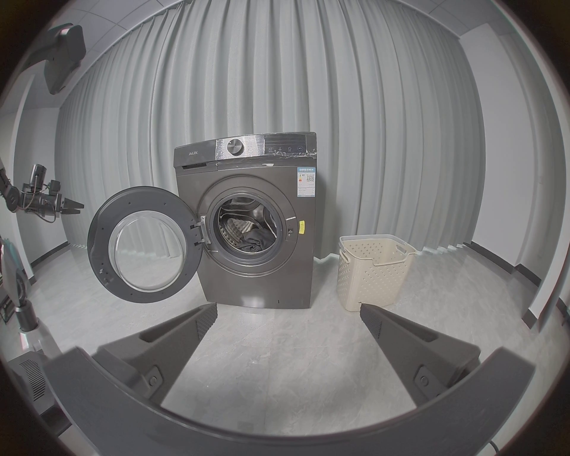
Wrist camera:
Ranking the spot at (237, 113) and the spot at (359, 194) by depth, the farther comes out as the spot at (359, 194).
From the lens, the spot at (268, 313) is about 76.5 cm away.
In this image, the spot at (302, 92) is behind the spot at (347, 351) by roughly 31.7 cm.
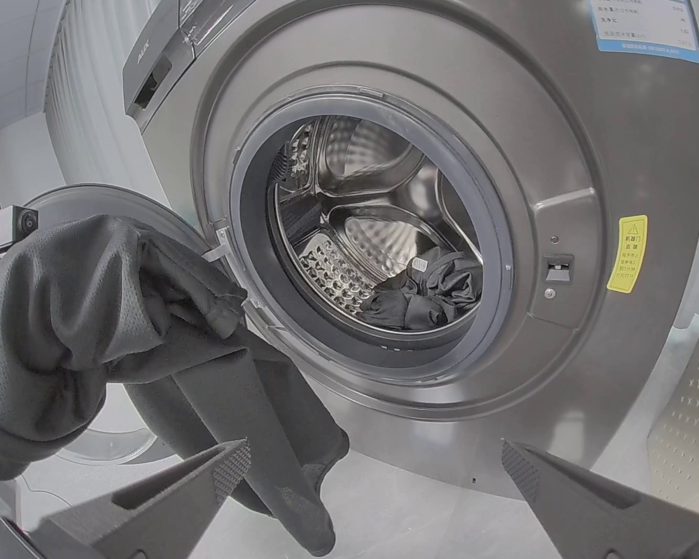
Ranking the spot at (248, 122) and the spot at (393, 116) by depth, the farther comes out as the spot at (248, 122).
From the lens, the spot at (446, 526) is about 34.6 cm away.
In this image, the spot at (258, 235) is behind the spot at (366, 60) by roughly 18.5 cm.
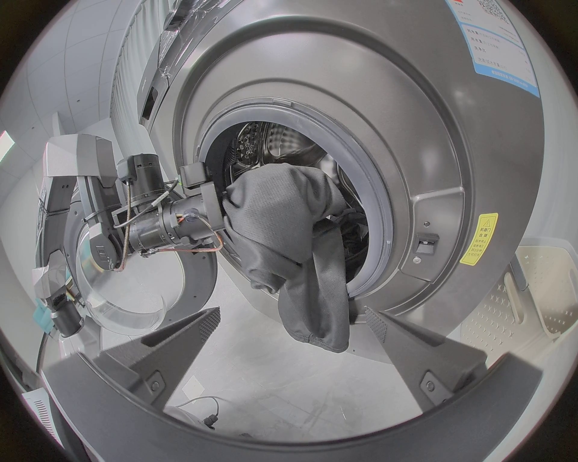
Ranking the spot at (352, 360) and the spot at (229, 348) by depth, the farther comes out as the spot at (229, 348).
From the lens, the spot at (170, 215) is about 15.9 cm away.
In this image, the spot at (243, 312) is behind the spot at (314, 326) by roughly 40.6 cm.
